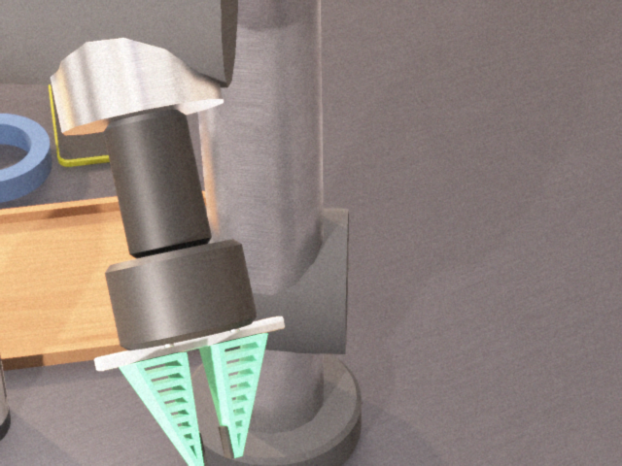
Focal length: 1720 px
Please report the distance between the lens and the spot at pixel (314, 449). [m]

1.28 meters

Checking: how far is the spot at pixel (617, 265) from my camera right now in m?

1.50 meters

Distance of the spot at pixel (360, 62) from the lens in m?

1.75 meters

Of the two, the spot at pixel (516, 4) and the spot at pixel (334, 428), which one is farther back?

The spot at pixel (516, 4)

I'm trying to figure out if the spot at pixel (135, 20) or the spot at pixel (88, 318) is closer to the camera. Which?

The spot at pixel (135, 20)

